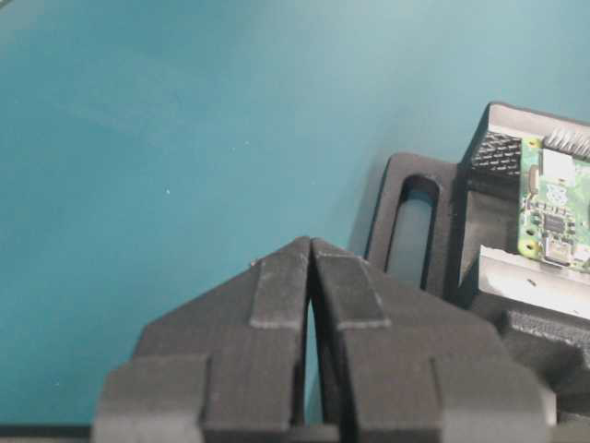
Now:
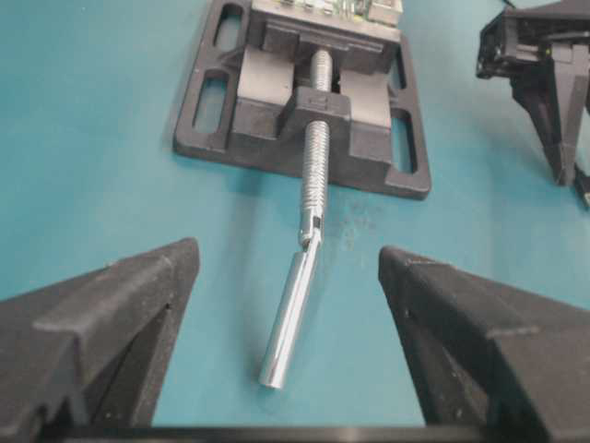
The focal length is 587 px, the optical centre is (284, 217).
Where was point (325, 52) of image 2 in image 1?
out of view
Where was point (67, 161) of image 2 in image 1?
out of view
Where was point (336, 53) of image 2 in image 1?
out of view
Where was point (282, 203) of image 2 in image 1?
out of view
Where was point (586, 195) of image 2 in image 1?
out of view
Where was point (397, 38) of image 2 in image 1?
out of view
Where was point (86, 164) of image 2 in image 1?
out of view
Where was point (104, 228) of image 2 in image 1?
out of view
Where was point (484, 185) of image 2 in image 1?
out of view
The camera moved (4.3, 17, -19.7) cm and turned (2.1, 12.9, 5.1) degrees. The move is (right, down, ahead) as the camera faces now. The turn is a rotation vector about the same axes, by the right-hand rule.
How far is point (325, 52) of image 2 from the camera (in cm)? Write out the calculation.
Same point in image 1: out of view, so can't triangulate
Depth by eye ≈ 38.7 cm
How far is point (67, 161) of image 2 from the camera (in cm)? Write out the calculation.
Same point in image 1: out of view, so can't triangulate
Depth by eye ≈ 33.2 cm
